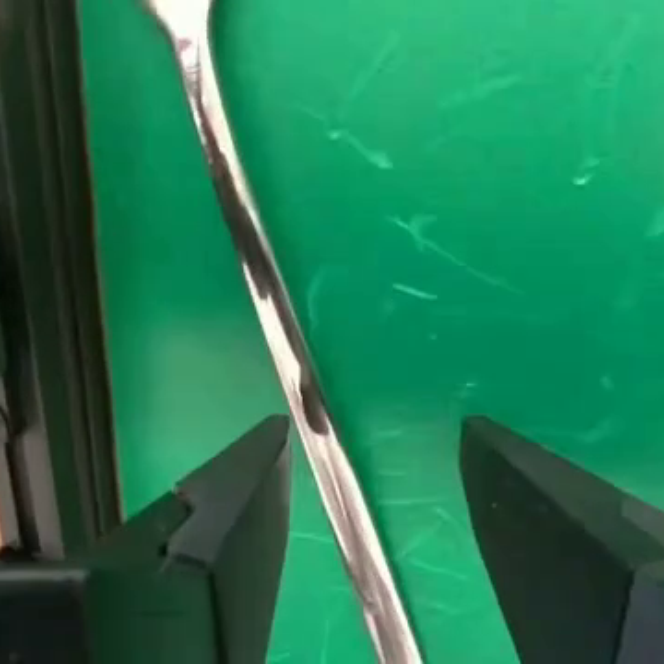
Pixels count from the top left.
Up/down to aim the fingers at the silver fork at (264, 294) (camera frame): Up
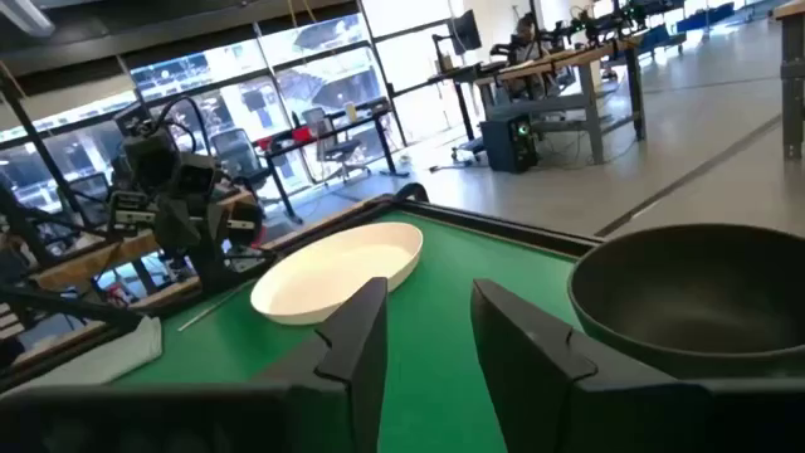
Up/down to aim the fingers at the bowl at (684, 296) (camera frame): Down
